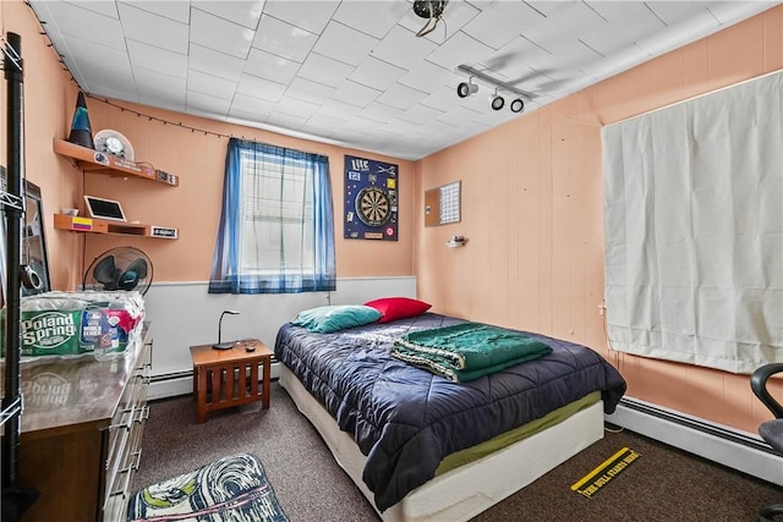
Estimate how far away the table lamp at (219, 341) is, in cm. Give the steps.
Opposite edges: (229, 310), (222, 350)
Real size: about 34.8 cm
Size in pixels = sqrt((229 - 222)^2 + (350 - 310)^2) = 41 px
Focal length: about 340 px
Distance = focal length * real size / size in pixels = 340 * 34.8 / 41 = 288.6 cm
